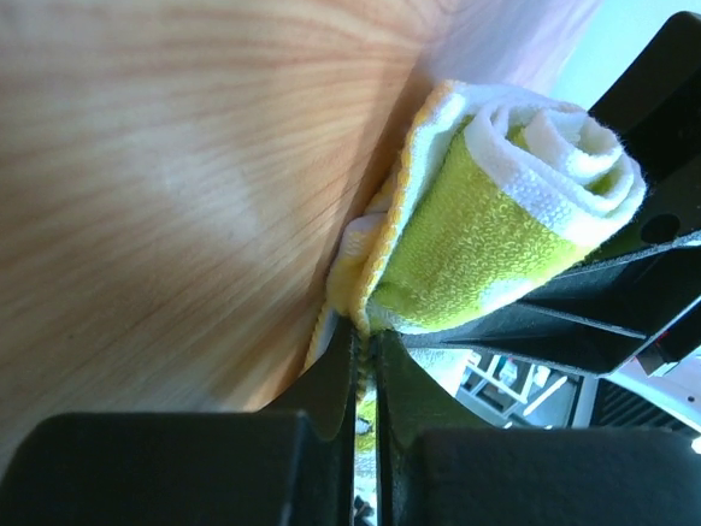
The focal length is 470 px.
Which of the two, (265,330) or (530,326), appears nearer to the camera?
(265,330)

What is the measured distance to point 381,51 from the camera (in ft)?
0.249

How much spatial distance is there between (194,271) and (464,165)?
0.061m

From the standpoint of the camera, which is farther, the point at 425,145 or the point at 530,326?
the point at 530,326

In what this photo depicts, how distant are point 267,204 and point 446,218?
0.154ft

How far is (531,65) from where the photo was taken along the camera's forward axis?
272 mm

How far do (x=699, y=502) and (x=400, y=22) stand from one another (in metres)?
0.074

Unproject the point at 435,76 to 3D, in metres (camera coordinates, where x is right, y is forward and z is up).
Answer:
(0.020, 0.110, 0.044)

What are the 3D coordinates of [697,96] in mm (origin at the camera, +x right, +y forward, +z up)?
(101, 130, 48)

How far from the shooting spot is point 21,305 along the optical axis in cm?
4.1

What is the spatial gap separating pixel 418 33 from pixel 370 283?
5.7 centimetres

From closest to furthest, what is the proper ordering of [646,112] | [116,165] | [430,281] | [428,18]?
1. [116,165]
2. [428,18]
3. [430,281]
4. [646,112]

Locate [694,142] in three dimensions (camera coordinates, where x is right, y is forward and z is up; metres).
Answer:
(0.101, 0.132, 0.035)

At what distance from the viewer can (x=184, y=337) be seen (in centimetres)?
7.2

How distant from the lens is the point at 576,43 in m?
0.519

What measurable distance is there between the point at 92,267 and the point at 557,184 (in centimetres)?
8.2

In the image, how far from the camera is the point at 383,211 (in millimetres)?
119

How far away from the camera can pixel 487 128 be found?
9.5 cm

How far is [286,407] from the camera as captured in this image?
0.265 feet

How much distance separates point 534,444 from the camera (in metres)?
0.032

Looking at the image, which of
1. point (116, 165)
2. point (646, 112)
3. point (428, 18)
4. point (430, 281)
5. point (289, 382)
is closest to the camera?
point (116, 165)

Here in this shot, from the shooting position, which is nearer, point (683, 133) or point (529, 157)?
point (529, 157)

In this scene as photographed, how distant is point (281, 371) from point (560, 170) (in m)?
0.095
